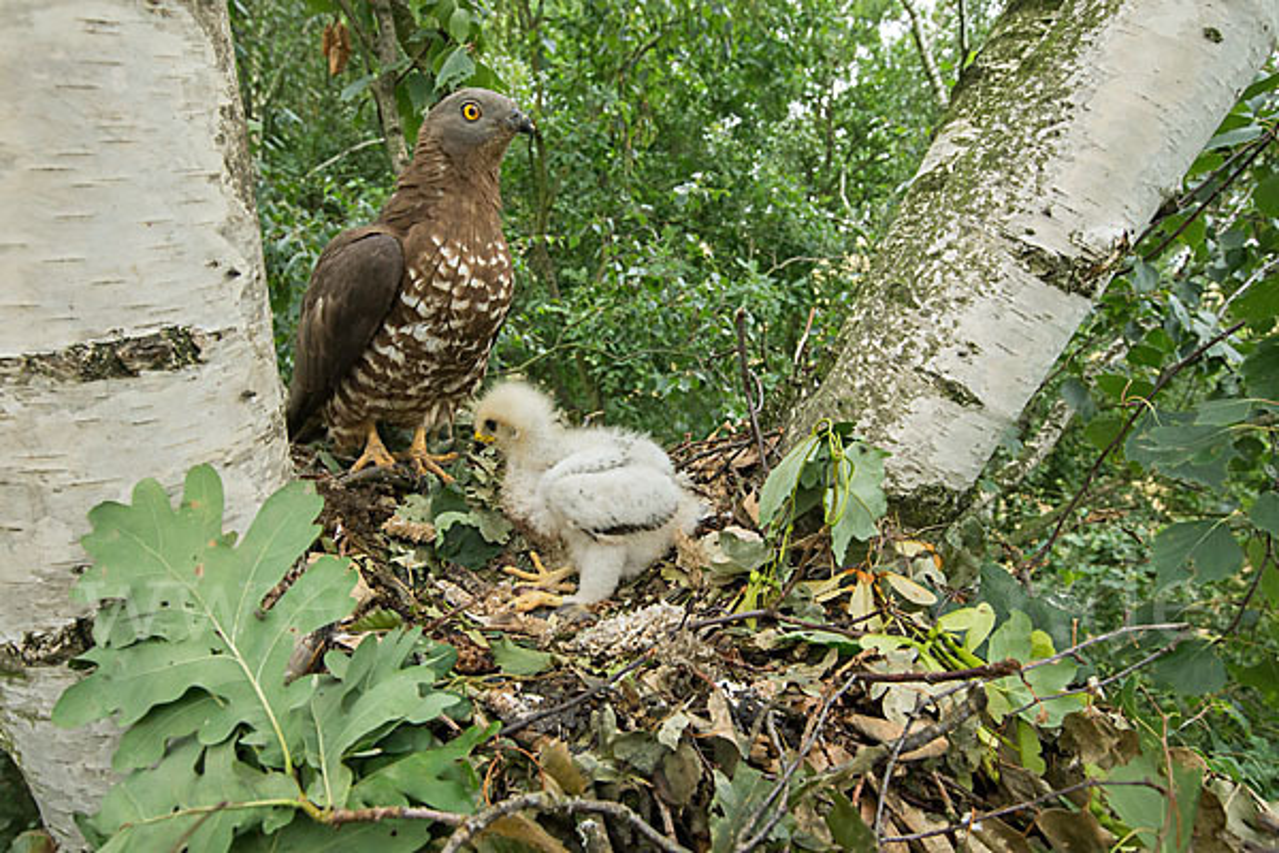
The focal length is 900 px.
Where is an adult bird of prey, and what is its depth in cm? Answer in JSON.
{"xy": [412, 291], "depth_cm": 78.2}
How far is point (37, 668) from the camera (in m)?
0.378
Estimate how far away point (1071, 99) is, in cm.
53.4
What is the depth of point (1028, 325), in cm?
53.9
